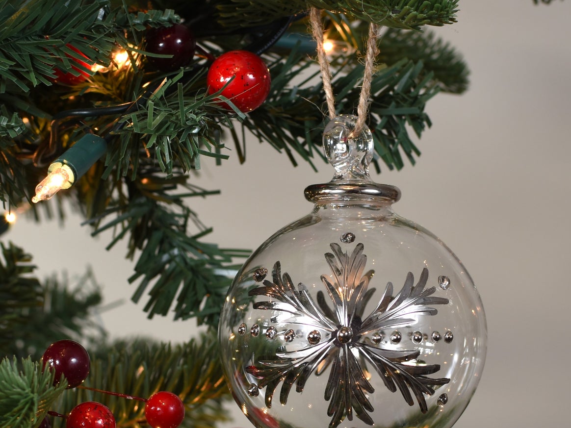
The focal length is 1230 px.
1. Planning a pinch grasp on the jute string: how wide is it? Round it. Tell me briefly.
The true width of the jute string is 0.02 metres.
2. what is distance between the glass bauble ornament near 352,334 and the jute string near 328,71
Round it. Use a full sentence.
Measured point to point, the glass bauble ornament near 352,334 and the jute string near 328,71 are 0.09 metres apart.
